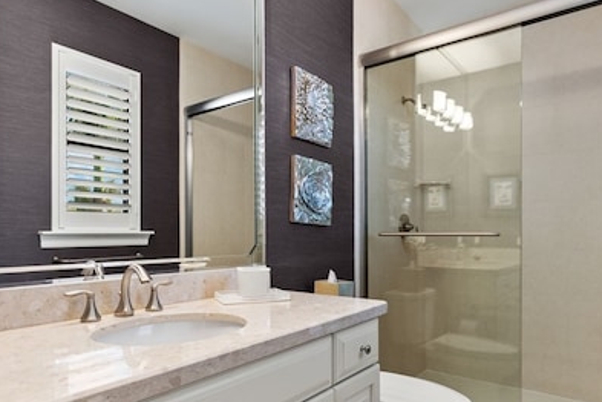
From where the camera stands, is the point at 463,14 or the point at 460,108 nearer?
the point at 460,108

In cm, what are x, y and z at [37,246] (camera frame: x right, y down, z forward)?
(-66, 12, 100)

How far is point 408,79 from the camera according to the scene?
2.60 m

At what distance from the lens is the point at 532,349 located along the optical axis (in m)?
2.73

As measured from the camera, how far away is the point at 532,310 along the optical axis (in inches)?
108

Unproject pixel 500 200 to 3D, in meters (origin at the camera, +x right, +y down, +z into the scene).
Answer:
(1.12, 0.01, 2.42)

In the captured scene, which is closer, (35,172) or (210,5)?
(35,172)

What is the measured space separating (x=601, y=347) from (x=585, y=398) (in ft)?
1.07

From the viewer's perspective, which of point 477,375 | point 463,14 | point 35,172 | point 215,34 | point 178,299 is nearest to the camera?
point 35,172

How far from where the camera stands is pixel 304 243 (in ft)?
6.35

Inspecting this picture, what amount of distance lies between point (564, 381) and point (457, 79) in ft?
6.51

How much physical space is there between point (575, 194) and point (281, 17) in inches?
83.1

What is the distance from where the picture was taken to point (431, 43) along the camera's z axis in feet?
7.75

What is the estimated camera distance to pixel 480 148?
2538 millimetres

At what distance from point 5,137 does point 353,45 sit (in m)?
1.95

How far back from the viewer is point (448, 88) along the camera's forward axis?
2.60 m

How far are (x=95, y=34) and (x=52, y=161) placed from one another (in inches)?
15.5

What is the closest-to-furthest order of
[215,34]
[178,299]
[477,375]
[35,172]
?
1. [35,172]
2. [178,299]
3. [215,34]
4. [477,375]

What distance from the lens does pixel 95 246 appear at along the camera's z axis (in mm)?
1137

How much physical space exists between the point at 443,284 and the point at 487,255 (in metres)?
0.33

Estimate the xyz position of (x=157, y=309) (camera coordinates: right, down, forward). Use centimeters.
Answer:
(-43, 33, 120)

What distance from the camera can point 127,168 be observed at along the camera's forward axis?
1242mm

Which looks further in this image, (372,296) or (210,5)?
(372,296)
